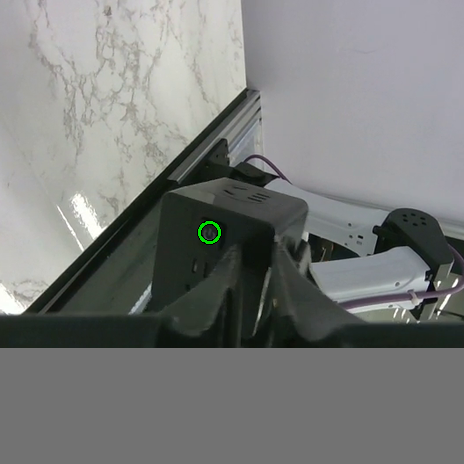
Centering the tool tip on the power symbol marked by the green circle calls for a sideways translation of 21 millimetres left.
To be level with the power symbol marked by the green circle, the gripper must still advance 9 millimetres.
